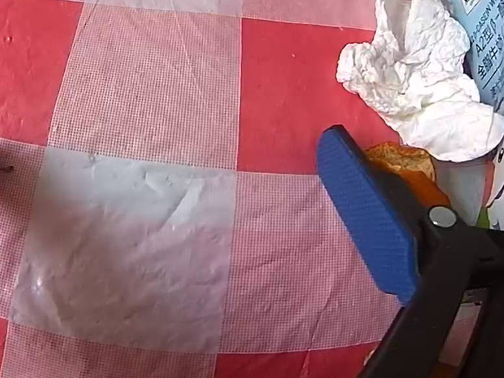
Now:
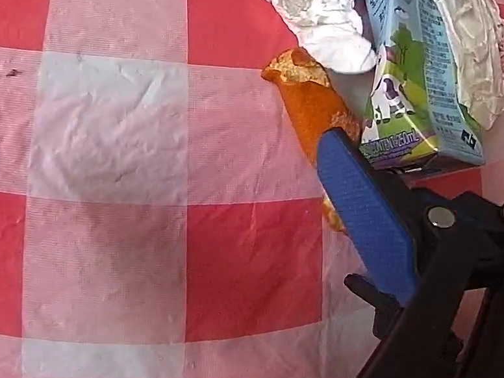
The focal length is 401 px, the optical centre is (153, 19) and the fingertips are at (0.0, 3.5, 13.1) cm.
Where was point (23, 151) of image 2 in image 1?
[10, 267]
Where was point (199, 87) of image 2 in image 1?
[250, 201]
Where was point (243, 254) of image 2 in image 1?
out of view
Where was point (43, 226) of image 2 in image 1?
[25, 357]
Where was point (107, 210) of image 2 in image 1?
[108, 353]
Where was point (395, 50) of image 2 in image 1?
out of view
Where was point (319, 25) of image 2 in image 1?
[424, 108]
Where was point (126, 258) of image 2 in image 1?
out of view
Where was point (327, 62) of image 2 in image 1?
[438, 151]
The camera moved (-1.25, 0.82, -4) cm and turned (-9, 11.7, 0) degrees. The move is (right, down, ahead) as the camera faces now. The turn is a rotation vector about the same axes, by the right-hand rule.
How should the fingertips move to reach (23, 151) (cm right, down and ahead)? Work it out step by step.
Match in image 1: (10, 267)
Lens distortion: too large to triangulate
Depth ≈ 12.9 cm
Right of the camera ≈ -4.5 cm
Down from the camera ≈ 4.6 cm
From the fingertips = (right, down, depth) - fingertips = (-4.5, 4.6, 12.9) - (0.0, 3.5, 13.1) = (-4.5, 1.1, -0.2) cm
Would the fingertips close on that exact spot? maybe
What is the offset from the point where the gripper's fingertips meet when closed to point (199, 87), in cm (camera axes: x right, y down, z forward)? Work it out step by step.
Match in image 1: (250, 201)
Lens distortion: too large to triangulate
Depth ≈ 15.1 cm
Right of the camera = (x - centre x) × depth / focal length = (199 - 153) × 15.1 / 401 = 1.7 cm
Down from the camera = (y - centre y) × depth / focal length = (87 - 19) × 15.1 / 401 = 2.6 cm
From the fingertips = (right, down, depth) - fingertips = (1.7, 2.6, 15.1) - (0.0, 3.5, 13.1) = (1.7, -0.9, 2.0) cm
Would the fingertips close on that exact spot? no
